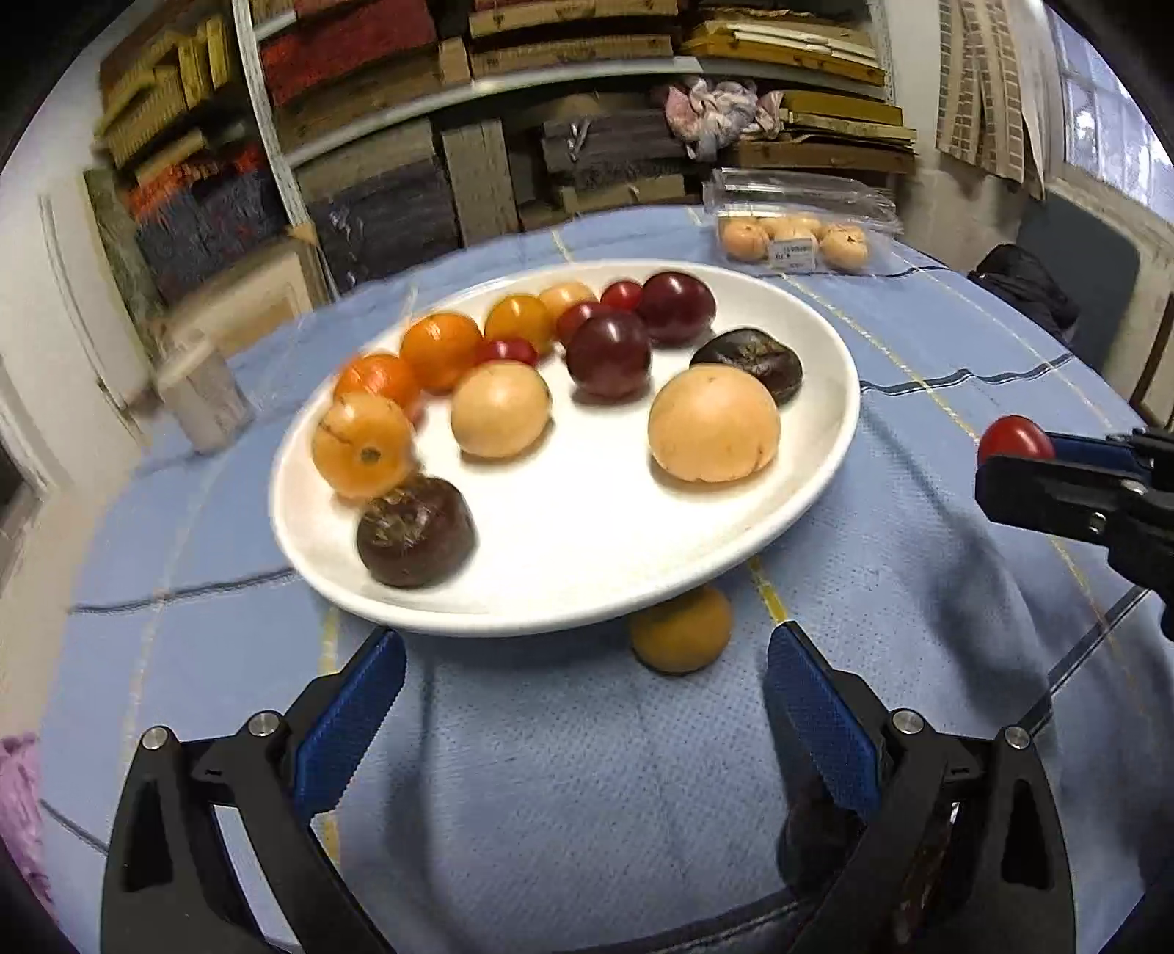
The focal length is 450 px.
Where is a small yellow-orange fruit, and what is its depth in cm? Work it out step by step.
Position in the image: (680, 629)
Edges: (634, 655), (732, 615)
Size in the image = sqrt((732 - 634)^2 + (655 - 615)^2) = 106 px
Real size: about 2.9 cm
Depth = focal length * real size / size in the image = 450 * 2.9 / 106 = 12.3 cm
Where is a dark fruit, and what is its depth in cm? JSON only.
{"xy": [821, 829], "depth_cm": 8.1}
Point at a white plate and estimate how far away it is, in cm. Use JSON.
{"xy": [821, 470], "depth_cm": 10.8}
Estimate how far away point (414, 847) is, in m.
0.10
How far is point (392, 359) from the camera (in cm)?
19.6
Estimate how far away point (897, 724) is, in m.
0.06
